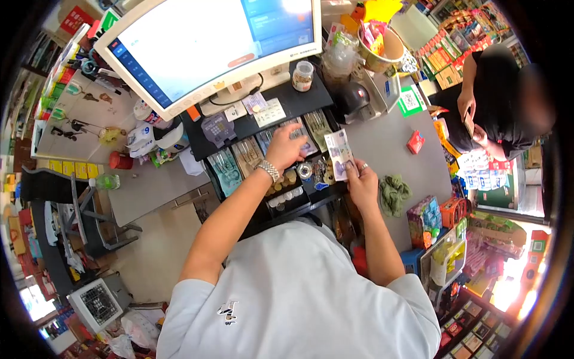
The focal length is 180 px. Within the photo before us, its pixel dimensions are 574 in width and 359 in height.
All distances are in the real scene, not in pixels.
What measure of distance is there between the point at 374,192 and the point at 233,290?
349 millimetres

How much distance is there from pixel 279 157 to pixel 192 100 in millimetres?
222

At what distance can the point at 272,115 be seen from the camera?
1.475ft

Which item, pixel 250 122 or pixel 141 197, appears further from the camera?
pixel 141 197

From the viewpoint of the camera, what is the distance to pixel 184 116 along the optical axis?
45.2 cm

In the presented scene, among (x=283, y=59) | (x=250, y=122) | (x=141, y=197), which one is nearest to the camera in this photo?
(x=283, y=59)

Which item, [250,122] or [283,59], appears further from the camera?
[250,122]

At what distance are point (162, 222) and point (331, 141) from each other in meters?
1.343

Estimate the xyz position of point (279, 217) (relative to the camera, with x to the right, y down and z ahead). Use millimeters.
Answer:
(11, 109, 529)

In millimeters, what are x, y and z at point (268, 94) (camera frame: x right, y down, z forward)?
(-19, -233, 458)

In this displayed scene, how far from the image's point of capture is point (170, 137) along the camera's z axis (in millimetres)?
483

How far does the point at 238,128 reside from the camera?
18.09 inches

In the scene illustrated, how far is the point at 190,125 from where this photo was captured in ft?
1.486

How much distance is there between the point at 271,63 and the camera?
325 mm

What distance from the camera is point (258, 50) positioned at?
0.948ft

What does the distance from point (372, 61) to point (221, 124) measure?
46.6 centimetres

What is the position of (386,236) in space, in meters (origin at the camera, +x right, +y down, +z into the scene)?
(0.258, 0.130, 0.356)

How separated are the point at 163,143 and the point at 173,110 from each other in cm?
21.6

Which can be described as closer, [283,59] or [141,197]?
[283,59]

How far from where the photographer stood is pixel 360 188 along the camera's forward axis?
1.255ft

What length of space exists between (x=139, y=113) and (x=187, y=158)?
24.2 centimetres

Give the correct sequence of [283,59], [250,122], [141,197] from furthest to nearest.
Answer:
1. [141,197]
2. [250,122]
3. [283,59]

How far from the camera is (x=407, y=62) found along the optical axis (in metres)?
0.469
